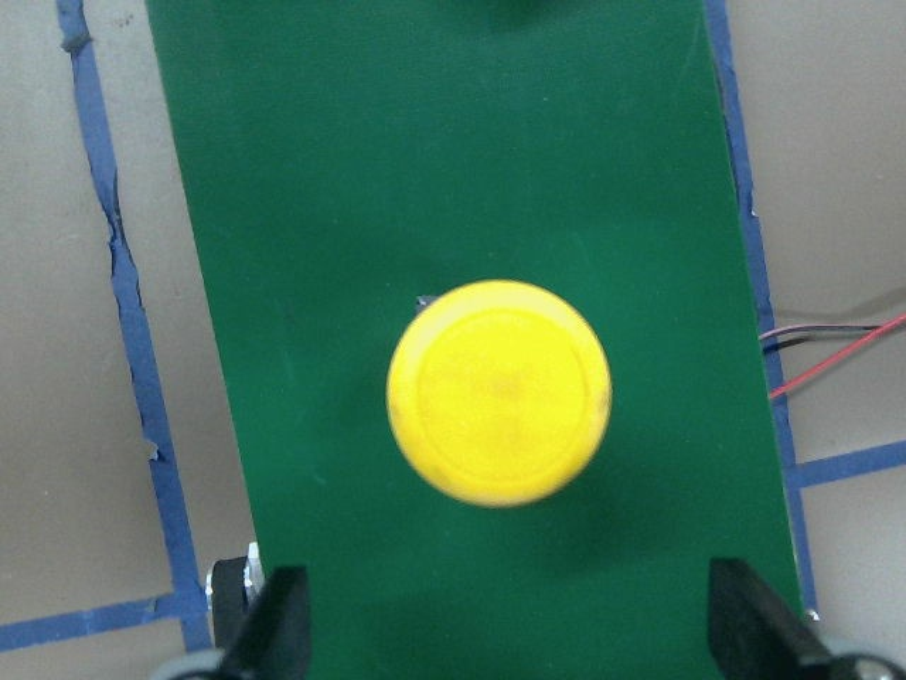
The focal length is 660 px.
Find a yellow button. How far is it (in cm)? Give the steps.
Location: (499, 381)
Edges: (499, 281), (499, 505)
Size in the image = 505 - 281 = 224 px
Physical size ~ 5.0 cm
Distance from the camera = focal length * physical size / size in the image = 660 * 5.0 / 224 = 14.7 cm
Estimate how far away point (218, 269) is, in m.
0.175
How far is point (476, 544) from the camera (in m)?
0.184
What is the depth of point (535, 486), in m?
0.146
